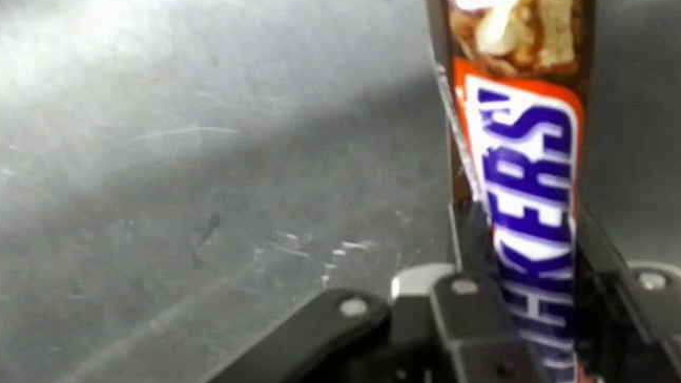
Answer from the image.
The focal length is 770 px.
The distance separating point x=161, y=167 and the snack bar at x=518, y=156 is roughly 0.114 meters.
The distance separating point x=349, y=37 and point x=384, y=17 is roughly 0.010 meters.
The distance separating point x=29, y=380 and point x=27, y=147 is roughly 0.076 meters.
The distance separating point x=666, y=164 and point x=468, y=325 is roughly 0.106 meters.
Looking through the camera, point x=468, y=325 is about 0.113 meters away.
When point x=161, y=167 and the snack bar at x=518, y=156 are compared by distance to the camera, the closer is the snack bar at x=518, y=156.
